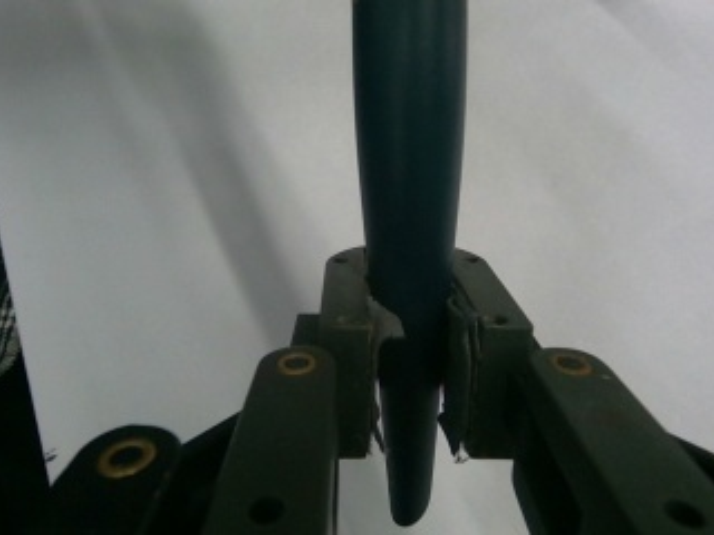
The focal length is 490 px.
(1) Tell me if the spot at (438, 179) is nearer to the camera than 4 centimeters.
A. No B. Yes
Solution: A
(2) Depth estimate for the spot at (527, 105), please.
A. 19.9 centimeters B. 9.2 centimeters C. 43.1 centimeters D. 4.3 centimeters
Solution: A
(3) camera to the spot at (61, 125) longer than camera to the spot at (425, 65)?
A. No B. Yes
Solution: B
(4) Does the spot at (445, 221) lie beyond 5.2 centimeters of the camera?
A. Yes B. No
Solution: A
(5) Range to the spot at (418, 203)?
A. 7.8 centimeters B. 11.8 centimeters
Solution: A
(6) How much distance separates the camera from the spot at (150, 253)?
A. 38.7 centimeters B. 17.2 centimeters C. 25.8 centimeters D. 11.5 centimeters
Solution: B
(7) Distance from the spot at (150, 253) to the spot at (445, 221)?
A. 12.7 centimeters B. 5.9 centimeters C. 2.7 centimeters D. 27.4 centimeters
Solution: A
